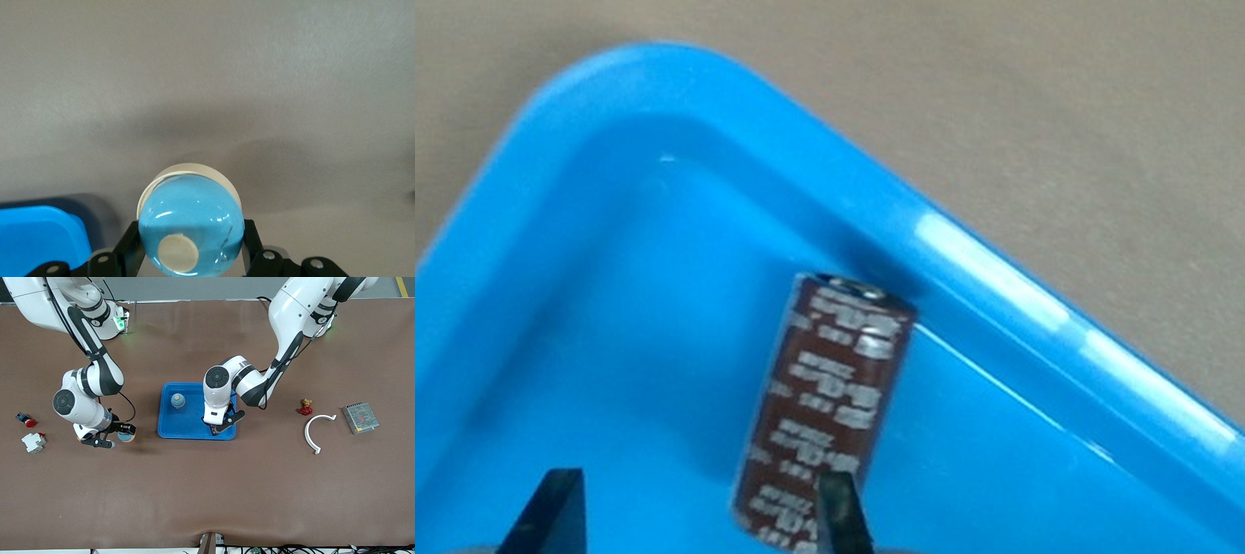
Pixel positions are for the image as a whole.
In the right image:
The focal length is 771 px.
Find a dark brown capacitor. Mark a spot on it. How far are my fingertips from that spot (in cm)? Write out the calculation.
Where the fingertips would meet: at (698, 537), depth: about 16.4 cm
Dark brown capacitor: at (822, 408), depth: about 17.2 cm
Forward = object depth - fingertip depth = 17.2 - 16.4 = 0.8 cm
Right of the fingertips: about 2.7 cm
Down from the fingertips: about -2.6 cm
Total distance = sqrt(forward^2 + right^2 + down^2) = sqrt(0.8^2 + 2.7^2 + (-2.6)^2) = 3.8 cm
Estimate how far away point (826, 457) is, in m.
0.173
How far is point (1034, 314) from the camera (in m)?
0.160
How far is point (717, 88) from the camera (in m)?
0.157
